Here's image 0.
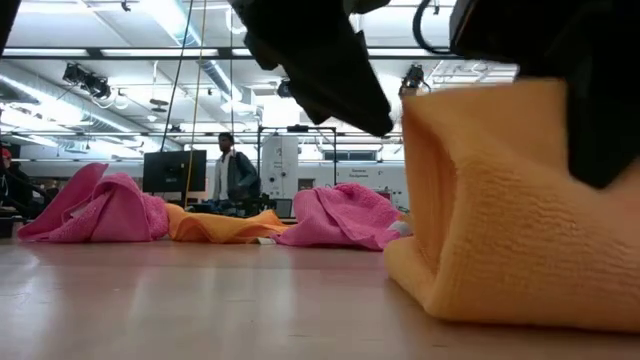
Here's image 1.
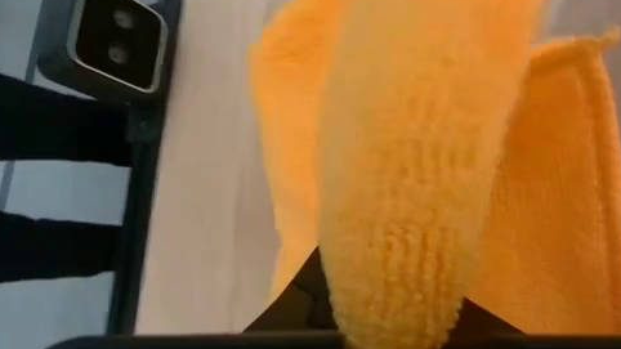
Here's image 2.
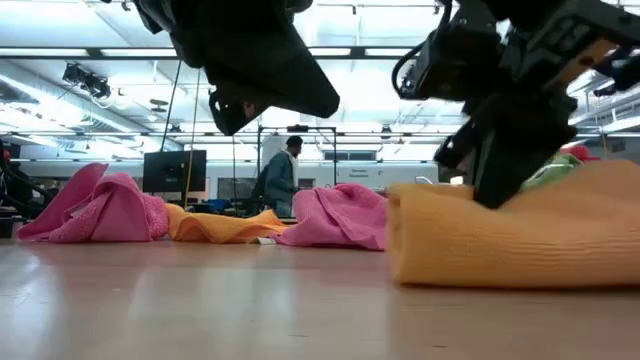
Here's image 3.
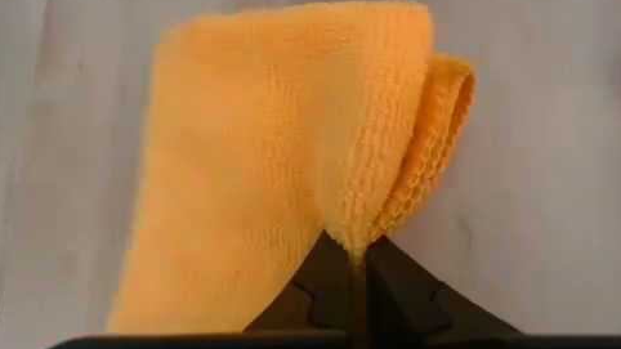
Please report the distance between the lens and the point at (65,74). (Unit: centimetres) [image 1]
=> The depth is 18.0 cm.
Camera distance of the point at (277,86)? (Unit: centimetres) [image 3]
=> Close to 11.8 cm.
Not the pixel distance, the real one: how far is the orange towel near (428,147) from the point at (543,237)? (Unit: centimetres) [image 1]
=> 7.8 cm or so.
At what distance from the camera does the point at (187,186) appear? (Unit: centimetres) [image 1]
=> 19.7 cm or so.
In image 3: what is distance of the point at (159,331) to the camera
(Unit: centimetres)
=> Estimated at 13.3 cm.
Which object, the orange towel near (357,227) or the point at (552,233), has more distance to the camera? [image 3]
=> The point at (552,233) is deeper.
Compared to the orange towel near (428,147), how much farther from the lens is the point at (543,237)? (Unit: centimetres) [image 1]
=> About 5.5 cm.
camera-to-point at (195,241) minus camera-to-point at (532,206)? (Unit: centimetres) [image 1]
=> It's 6.4 cm deeper.
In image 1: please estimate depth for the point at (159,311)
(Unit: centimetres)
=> Depth: 18.8 cm.
